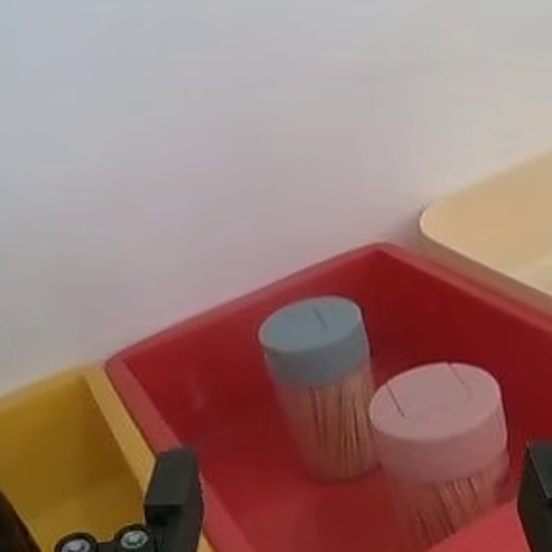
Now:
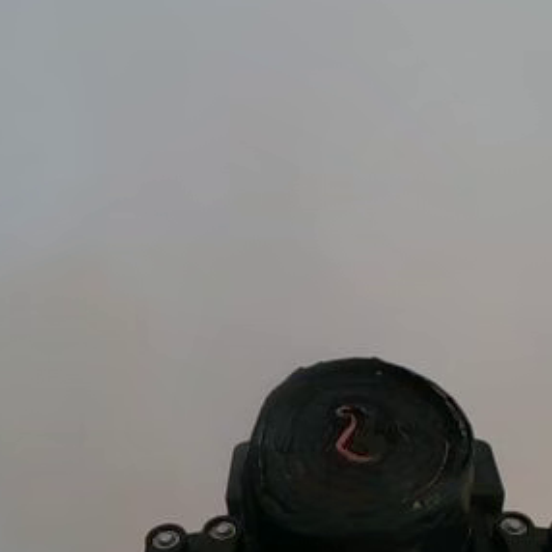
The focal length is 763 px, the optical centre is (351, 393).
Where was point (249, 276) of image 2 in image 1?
out of view
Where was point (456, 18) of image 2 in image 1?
out of view
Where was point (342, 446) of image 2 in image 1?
out of view
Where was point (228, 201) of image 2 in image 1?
out of view
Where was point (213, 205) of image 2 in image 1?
out of view
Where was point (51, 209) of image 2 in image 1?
out of view
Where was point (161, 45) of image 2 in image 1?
out of view
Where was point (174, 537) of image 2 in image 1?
on the gripper
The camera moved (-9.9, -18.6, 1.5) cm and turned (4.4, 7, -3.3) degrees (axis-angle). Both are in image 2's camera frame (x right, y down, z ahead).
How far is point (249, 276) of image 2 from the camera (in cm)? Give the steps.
Same point in image 1: out of view, so can't triangulate
Depth ≈ 31.7 cm
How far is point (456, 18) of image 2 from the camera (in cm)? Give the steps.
Same point in image 1: out of view, so can't triangulate
Depth ≈ 31.5 cm
